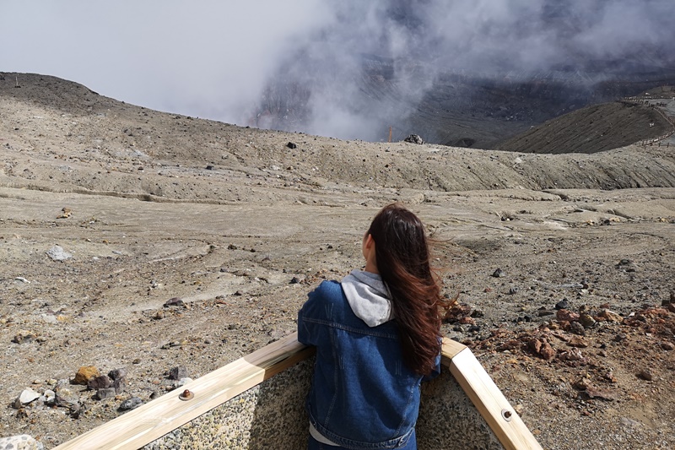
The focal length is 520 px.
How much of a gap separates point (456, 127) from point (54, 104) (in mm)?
36755

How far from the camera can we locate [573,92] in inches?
2160

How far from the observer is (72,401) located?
11.6ft

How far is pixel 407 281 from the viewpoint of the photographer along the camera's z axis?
5.83ft

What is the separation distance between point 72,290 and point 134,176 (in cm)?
737

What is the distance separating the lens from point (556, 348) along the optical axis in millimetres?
3801

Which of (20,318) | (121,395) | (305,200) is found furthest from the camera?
(305,200)

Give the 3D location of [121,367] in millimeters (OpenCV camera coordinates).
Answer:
(-1753, 1160, 4250)

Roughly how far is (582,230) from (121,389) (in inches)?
419

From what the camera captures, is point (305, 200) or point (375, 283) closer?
point (375, 283)

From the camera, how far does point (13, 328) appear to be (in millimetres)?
4926

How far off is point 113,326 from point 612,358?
457 cm

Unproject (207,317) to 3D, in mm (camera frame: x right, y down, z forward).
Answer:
(-1402, 996, 5656)

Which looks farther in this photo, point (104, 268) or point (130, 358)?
point (104, 268)

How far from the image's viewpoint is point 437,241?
2.03 meters

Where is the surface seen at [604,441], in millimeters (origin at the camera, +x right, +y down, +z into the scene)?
(1444, 1168, 2826)

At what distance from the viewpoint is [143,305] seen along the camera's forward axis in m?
6.18

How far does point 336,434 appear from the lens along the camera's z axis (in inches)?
73.8

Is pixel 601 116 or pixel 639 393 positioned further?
pixel 601 116

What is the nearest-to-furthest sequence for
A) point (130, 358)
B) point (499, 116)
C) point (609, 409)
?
point (609, 409) < point (130, 358) < point (499, 116)

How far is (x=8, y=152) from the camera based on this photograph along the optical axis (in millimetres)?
14469

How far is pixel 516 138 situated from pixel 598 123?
5621 mm

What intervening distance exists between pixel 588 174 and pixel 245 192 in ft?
43.0
